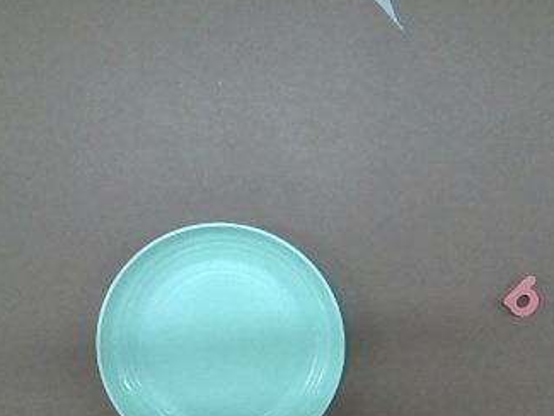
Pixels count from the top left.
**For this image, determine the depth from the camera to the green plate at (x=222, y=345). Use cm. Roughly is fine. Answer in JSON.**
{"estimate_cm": 54}

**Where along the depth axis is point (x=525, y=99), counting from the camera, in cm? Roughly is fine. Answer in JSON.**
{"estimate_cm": 55}

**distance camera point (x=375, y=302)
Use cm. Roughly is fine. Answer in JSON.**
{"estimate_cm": 54}

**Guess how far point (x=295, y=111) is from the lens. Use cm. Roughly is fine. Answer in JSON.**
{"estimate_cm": 55}

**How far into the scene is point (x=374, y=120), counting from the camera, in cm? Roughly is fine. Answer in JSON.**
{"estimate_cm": 55}

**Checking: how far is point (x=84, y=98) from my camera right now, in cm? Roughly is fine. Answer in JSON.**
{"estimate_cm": 54}

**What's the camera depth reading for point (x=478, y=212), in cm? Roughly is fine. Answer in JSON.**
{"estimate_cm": 55}

